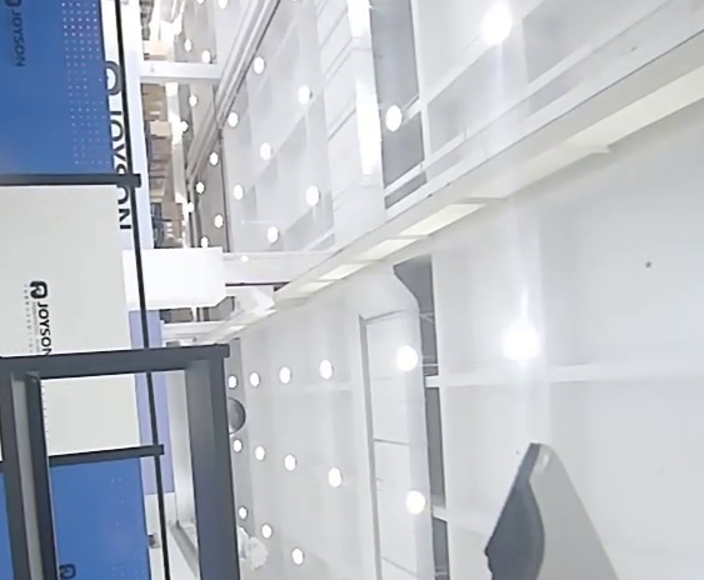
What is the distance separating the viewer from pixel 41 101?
2.946 metres

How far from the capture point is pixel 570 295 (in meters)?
4.826

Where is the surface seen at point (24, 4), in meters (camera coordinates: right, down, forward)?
(-1.574, -1.400, 2.959)

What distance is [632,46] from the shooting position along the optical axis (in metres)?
4.504

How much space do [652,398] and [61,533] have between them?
3.864 m

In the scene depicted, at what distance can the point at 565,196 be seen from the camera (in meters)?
5.020

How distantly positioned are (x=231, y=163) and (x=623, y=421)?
4.544m

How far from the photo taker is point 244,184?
6.729m

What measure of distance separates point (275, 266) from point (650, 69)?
3.300 m

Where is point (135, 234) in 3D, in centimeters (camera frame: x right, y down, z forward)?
(-111.9, -30.6, 312.2)

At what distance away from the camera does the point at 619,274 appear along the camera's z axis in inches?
183.63

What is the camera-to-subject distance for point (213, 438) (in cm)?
95.3

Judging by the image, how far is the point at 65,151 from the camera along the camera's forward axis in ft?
9.744

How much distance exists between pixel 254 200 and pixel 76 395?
4206 millimetres

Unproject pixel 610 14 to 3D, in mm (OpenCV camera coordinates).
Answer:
(1566, -1664, 4392)

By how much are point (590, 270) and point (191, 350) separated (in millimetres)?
4315

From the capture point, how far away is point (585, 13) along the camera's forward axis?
4.474 meters
